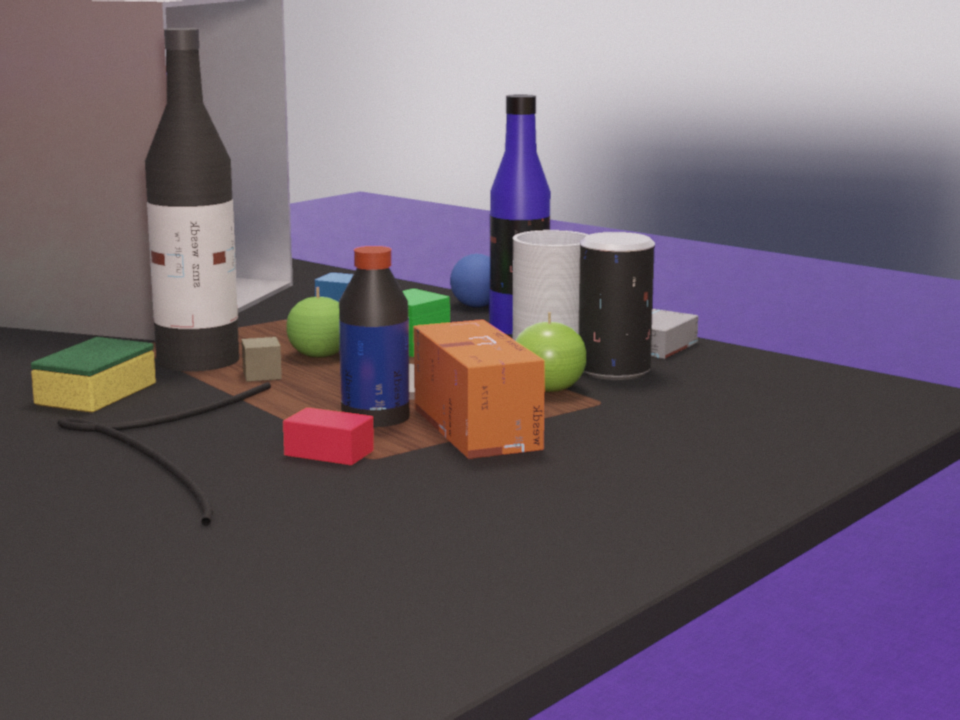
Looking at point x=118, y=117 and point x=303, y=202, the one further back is point x=303, y=202.
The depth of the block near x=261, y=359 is 1.34 m.
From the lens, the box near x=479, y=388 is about 1.14 m away.
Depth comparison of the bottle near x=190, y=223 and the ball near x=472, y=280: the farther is the ball.
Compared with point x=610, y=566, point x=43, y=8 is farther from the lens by 0.47 m.
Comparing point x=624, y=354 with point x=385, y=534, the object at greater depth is point x=624, y=354.
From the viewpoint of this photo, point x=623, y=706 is 2.57 m away.
